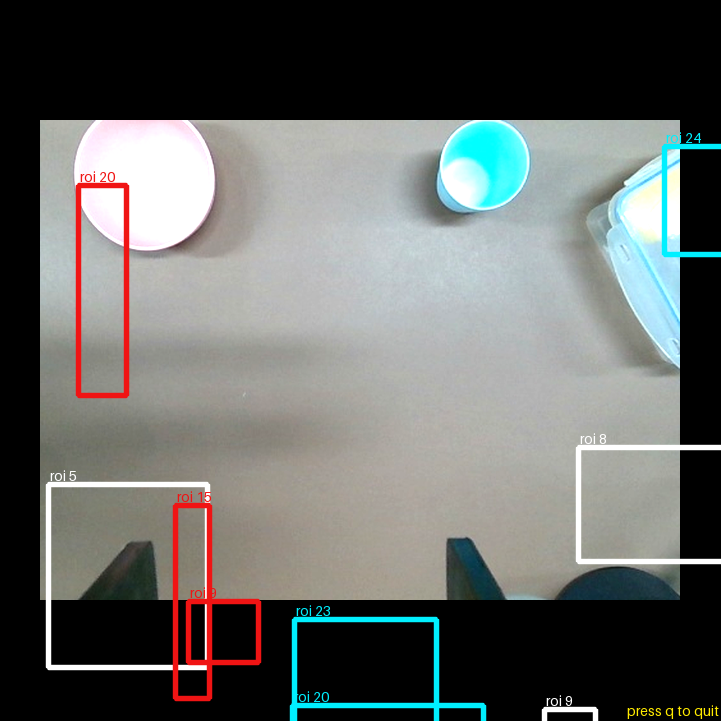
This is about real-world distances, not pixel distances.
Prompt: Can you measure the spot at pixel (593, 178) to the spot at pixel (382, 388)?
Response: 31 centimetres

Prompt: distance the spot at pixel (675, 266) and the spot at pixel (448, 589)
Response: 45 centimetres

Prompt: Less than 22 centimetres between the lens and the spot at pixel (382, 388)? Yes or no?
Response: No

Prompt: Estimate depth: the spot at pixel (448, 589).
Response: 15 centimetres

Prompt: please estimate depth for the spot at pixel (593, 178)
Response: 52 centimetres

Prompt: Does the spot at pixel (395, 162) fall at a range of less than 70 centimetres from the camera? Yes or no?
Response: Yes

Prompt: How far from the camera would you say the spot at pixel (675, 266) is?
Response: 48 centimetres

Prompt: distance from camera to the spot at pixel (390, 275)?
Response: 52 centimetres

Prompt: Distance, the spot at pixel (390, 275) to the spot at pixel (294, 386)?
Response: 16 centimetres

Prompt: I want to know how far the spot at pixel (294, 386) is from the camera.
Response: 54 centimetres

